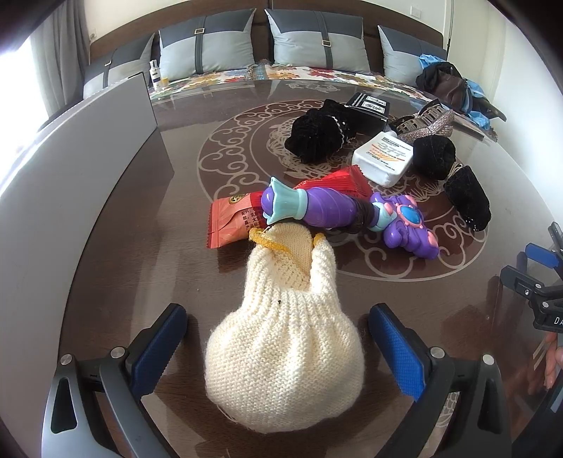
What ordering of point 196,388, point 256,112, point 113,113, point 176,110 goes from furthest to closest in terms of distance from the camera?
1. point 176,110
2. point 256,112
3. point 113,113
4. point 196,388

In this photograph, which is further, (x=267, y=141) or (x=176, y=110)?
(x=176, y=110)

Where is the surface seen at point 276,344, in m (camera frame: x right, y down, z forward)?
(0.000, 0.034, 0.068)

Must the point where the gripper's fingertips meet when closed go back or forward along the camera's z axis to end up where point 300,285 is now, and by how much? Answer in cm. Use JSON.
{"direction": "back", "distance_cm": 3.6}

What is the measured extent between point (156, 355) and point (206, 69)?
1258 millimetres

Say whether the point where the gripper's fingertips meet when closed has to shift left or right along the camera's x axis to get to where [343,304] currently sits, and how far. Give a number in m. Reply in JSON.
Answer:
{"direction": "right", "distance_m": 0.040}

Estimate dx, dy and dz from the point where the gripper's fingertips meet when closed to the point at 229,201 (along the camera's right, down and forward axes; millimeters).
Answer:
(-29, -62, 2)

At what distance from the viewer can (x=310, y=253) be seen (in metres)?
0.108

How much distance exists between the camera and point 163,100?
0.380 m

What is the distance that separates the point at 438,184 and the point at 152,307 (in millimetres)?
287

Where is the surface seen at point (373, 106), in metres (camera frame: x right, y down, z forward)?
(0.130, -0.183, 0.222)

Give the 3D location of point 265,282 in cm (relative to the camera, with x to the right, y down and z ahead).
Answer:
(-0.4, 1.6, 8.9)

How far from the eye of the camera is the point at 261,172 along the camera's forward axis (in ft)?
0.609

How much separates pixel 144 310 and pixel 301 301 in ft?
0.327

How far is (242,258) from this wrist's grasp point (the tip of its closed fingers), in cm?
3.3

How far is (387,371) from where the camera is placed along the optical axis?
3.64 inches

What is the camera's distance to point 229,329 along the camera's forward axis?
7.4cm

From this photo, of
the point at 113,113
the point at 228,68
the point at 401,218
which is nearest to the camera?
the point at 401,218

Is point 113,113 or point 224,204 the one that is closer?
point 224,204

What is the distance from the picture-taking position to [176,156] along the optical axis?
0.689ft

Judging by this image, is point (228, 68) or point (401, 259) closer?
point (401, 259)

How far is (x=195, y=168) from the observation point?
193 millimetres

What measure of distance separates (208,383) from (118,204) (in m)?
0.191

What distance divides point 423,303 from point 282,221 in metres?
0.105

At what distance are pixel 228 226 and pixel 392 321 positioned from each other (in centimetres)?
10.2

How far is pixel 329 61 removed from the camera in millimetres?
825

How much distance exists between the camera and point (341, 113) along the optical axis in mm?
191
